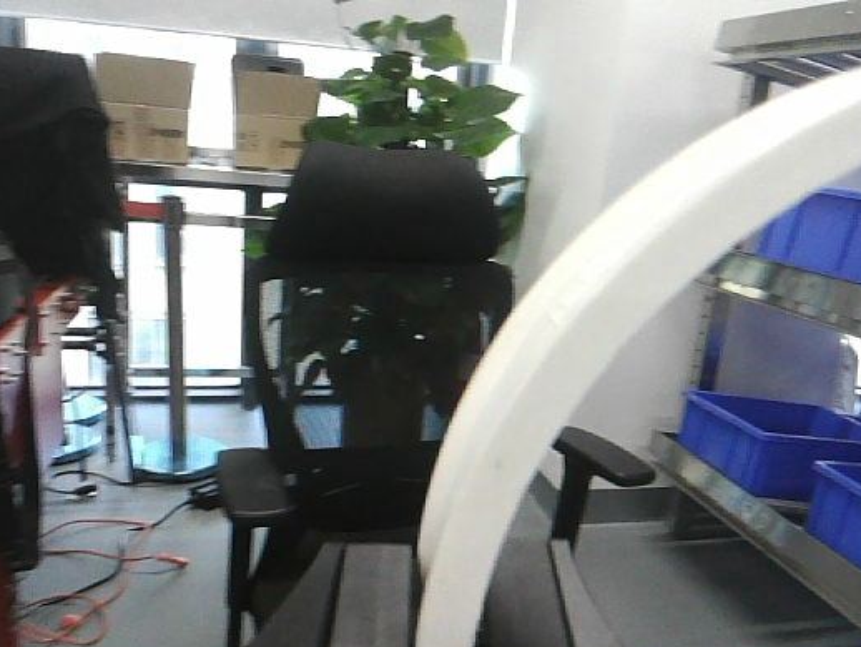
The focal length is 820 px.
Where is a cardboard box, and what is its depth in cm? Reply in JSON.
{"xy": [143, 92], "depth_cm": 229.2}
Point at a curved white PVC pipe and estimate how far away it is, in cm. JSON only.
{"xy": [669, 228], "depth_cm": 7.8}
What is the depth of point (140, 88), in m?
2.285
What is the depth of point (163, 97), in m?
2.309
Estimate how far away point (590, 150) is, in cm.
222.6
